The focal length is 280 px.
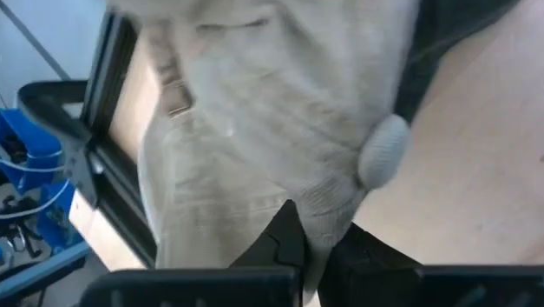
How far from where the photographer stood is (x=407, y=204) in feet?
0.570

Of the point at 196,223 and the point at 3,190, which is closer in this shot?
the point at 196,223

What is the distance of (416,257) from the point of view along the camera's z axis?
0.180 m

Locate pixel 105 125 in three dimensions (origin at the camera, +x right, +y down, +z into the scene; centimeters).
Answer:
(-17.6, -2.9, 29.6)

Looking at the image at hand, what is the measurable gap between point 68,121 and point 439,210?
1.098 ft

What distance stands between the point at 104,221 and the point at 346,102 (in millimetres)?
350

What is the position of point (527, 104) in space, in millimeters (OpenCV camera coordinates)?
(124, -24, 133)

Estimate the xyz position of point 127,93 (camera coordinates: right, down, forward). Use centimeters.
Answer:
(-14.1, -5.8, 27.3)

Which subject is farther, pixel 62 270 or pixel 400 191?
pixel 62 270

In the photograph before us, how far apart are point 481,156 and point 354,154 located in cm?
10.3

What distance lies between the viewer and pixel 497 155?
0.144m

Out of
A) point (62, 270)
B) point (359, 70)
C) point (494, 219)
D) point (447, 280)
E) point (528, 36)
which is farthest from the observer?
point (62, 270)

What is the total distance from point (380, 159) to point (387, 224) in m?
0.118

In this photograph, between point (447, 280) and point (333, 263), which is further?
point (333, 263)

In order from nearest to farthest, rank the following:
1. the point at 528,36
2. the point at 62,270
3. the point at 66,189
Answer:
the point at 528,36
the point at 62,270
the point at 66,189

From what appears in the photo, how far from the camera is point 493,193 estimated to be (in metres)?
0.150

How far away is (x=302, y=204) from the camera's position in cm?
9.3

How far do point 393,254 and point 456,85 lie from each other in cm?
12.3

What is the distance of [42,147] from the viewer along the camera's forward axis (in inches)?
85.83

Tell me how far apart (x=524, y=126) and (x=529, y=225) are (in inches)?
2.12

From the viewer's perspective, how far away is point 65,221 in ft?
7.105

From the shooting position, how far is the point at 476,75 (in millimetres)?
140

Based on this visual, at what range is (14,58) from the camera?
7.228 feet
